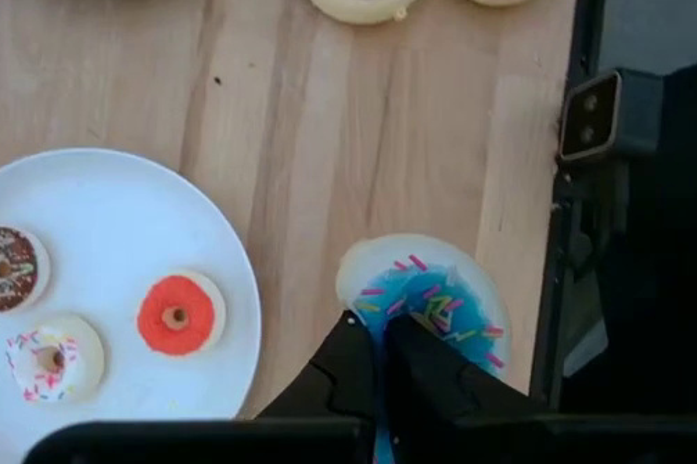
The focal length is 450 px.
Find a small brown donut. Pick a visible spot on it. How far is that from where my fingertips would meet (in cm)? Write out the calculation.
Where the fingertips would meet: pixel (368, 319), depth ≈ 11.0 cm
Small brown donut: pixel (4, 258), depth ≈ 24.8 cm
Ahead = object depth - fingertip depth = 24.8 - 11.0 = 13.8 cm
Right of the fingertips ≈ -19.0 cm
Down from the fingertips ≈ -1.0 cm
Distance = √(ahead² + right² + down²) = √(13.8² + (-19.0)² + (-1.0)²) = 23.5 cm
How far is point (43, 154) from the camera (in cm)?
24.7
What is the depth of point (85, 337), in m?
0.248
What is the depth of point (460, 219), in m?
0.278
